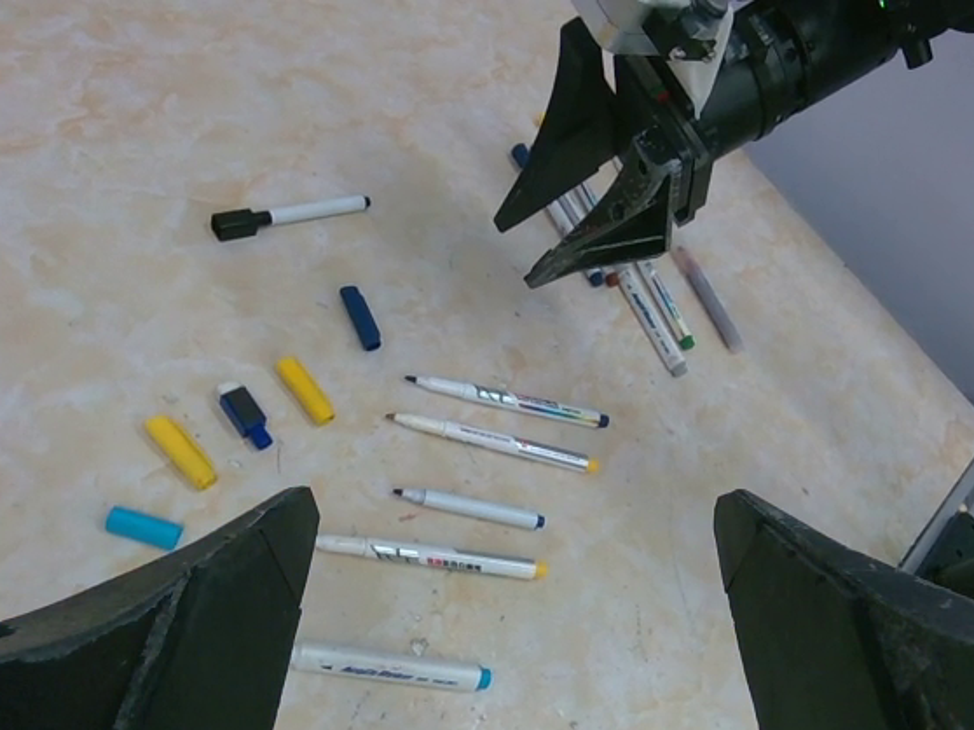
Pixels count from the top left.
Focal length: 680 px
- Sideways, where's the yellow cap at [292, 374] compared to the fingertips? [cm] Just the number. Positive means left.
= +12.2
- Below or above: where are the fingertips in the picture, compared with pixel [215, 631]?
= above
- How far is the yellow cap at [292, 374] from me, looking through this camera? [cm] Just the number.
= 36.9
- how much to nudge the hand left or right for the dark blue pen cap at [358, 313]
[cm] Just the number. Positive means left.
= +9.5
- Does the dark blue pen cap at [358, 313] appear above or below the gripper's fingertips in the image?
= above
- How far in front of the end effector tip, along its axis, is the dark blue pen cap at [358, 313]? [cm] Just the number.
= 22.8
